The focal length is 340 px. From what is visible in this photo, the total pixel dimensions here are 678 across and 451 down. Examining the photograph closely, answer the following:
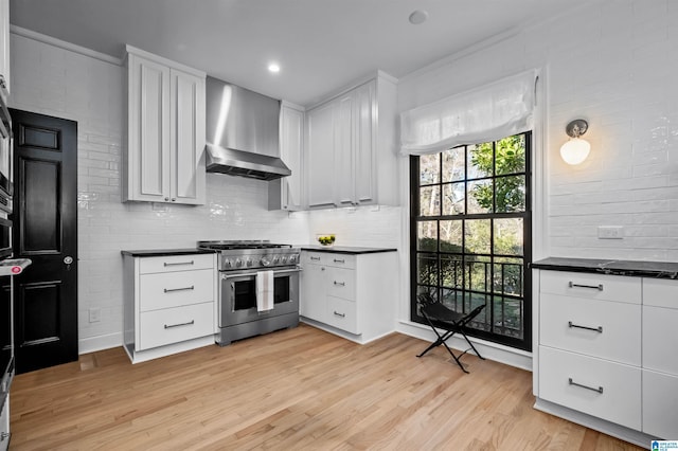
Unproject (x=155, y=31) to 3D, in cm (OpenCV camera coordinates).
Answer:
(-152, -161, 284)

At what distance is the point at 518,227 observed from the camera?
2.88 metres

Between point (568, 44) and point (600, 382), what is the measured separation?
234 cm

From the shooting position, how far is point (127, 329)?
3158 mm

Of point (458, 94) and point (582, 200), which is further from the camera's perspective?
point (458, 94)

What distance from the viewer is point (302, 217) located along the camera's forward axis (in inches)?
192

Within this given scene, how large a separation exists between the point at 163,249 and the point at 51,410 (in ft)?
5.43

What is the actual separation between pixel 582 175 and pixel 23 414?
13.1 ft

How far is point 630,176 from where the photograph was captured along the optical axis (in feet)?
7.53

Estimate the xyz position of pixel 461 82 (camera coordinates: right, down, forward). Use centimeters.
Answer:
(115, -135, 322)

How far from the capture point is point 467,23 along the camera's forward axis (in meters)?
2.75

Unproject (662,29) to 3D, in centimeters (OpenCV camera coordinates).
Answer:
(208, -126, 221)

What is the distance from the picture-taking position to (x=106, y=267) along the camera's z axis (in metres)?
3.24

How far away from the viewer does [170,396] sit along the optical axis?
230cm

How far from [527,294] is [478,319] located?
0.51 meters

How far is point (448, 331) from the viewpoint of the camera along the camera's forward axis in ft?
9.87

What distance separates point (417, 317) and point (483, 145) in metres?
1.81

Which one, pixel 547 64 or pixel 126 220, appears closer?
pixel 547 64

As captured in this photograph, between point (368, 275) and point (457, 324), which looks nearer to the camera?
point (457, 324)

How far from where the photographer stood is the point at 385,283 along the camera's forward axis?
3.63 metres

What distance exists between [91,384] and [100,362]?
470 millimetres
